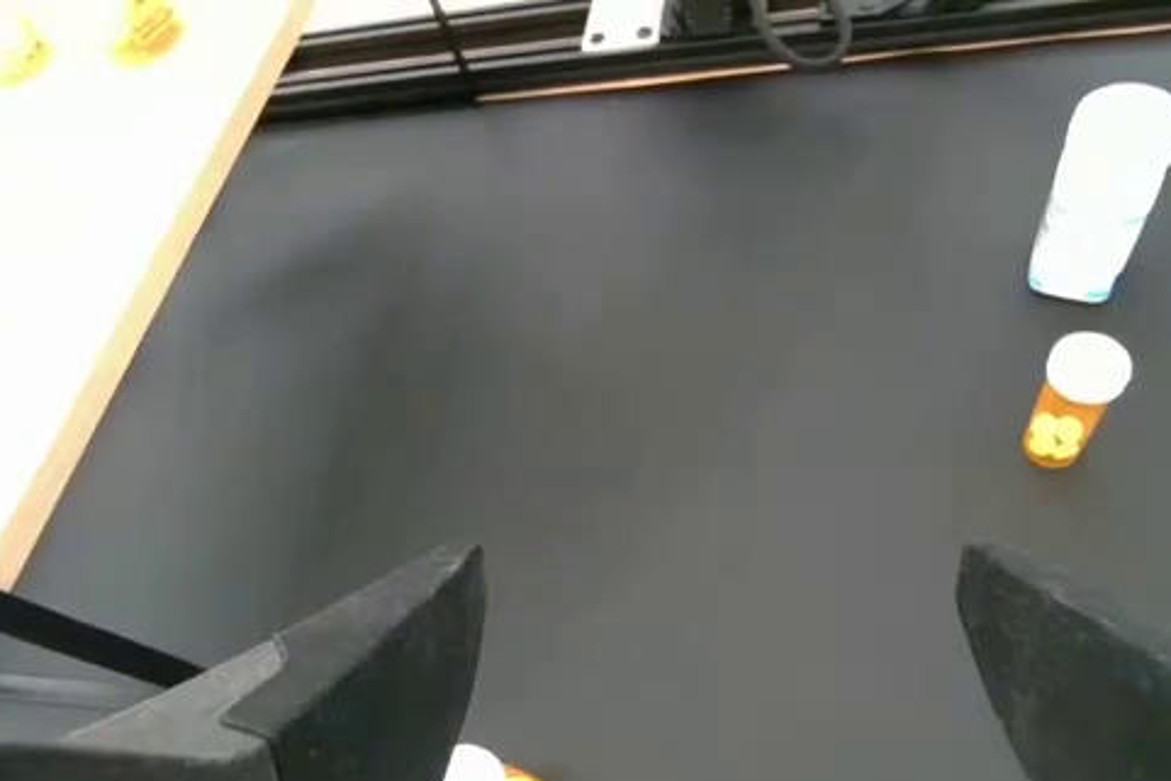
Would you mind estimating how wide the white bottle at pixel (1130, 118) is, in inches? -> roughly 1.5 inches
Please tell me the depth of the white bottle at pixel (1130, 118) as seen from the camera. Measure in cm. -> roughly 30.4 centimetres
